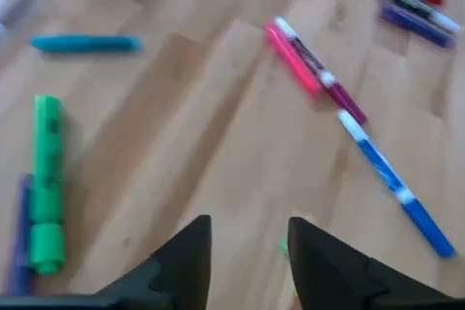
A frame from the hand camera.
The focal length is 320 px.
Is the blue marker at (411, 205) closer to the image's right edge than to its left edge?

Yes.

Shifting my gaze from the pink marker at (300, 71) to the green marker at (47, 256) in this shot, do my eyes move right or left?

Left.

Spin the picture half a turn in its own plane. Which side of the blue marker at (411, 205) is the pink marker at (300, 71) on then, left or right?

Right.

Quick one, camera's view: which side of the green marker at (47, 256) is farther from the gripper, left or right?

Left.

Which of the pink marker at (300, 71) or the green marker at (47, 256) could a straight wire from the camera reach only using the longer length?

The pink marker.

